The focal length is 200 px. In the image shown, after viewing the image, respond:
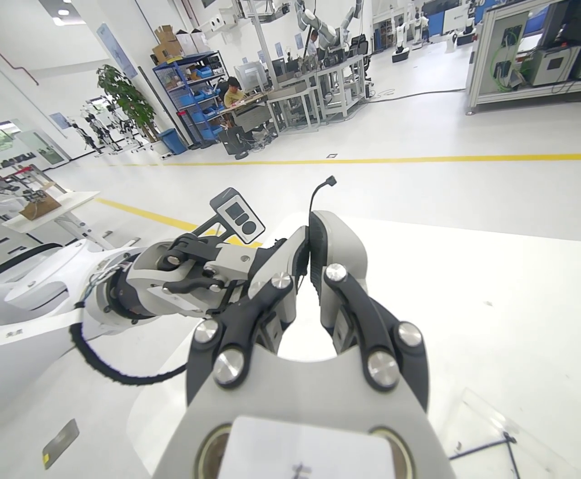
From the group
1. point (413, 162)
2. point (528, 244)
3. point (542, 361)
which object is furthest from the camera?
point (413, 162)

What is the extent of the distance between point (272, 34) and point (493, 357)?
551.8cm

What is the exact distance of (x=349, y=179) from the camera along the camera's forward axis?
2.095m

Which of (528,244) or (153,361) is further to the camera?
(153,361)

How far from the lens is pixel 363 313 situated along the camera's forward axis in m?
0.071

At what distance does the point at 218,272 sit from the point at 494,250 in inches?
20.08

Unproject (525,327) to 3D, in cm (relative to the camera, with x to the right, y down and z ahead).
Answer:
(32.6, 15.5, 30.3)

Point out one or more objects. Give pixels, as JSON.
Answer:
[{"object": "black zip tie", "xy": [331, 180]}]

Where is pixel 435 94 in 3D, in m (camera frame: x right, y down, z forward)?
(2.158, -2.188, 3.413)

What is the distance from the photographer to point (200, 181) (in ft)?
10.425

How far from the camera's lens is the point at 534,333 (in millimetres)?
295

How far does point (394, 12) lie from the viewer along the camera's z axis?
506.3 cm

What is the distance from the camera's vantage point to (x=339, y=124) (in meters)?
3.564

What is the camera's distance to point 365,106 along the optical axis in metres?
4.004

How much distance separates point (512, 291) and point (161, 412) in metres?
0.630

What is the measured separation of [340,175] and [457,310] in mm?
1989

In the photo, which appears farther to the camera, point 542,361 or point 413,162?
point 413,162

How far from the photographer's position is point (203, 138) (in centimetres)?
481.3
